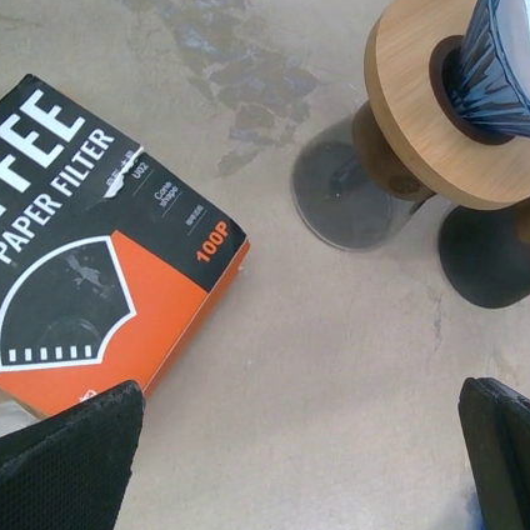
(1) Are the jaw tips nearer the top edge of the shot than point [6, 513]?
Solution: yes
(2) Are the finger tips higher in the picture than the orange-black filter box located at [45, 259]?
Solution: no
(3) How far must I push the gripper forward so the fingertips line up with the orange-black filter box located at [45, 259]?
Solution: 3.7 in
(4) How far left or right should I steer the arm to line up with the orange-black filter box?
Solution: 4.9 in left
